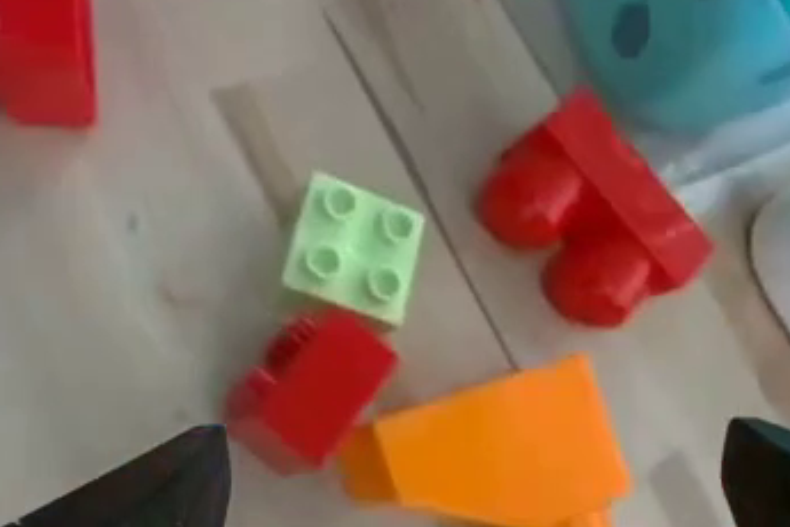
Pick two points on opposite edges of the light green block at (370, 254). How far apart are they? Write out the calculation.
Actual span ≈ 3.2 cm
Opposite edges: (294, 229), (416, 269)
Apparent span = √((416 − 294)² + (269 − 229)²) = 128 px
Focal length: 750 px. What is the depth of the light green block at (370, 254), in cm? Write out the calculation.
Distance = focal length × actual span / apparent span = 750 × 3.2 / 128 = 18.8 cm
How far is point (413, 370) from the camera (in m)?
0.206
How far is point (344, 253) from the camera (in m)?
0.183
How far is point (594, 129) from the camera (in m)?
0.211
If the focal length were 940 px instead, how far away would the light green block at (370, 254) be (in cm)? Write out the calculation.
Distance = focal length × actual span / apparent span = 940 × 3.2 / 128 = 23.5 cm
